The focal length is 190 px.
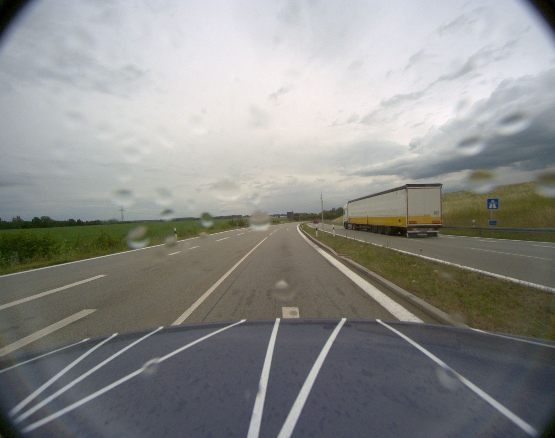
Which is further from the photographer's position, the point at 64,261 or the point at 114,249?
the point at 114,249

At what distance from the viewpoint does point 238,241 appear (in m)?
14.7

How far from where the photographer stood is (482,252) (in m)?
9.01

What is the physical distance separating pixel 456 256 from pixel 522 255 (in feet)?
9.83

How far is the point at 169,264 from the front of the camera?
7.46 meters

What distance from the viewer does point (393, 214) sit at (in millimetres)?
16220

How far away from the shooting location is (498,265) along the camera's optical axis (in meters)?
6.31

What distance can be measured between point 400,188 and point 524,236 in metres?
8.76

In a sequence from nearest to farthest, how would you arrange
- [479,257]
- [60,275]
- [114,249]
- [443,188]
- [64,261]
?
[60,275] < [479,257] < [64,261] < [114,249] < [443,188]

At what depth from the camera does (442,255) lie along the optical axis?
8.32 m

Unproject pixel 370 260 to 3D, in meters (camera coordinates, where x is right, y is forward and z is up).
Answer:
(3.38, 7.16, -1.44)

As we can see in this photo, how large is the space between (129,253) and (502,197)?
44208 mm

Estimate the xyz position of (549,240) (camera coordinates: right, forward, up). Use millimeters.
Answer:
(16263, 11701, -1174)

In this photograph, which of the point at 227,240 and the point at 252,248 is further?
the point at 227,240

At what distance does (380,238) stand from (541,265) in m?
9.26

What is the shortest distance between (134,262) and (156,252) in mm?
2480

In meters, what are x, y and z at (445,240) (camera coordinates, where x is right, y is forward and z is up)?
(11.77, 13.72, -1.37)

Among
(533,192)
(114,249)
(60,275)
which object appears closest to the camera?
(60,275)

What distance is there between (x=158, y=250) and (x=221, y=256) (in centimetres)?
522

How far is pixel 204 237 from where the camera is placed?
19.9 metres

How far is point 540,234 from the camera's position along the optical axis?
11799 millimetres

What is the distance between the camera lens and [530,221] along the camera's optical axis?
16.3 metres

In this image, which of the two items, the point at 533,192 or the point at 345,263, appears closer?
the point at 345,263
